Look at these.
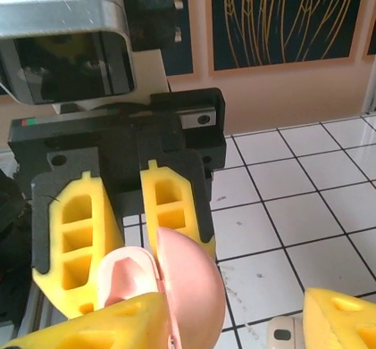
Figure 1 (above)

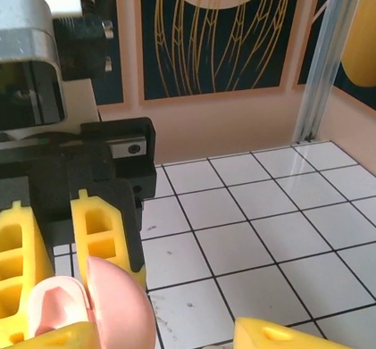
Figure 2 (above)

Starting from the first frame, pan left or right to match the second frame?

right

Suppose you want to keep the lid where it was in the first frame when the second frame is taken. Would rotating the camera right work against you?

yes

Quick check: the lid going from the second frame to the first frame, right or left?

right

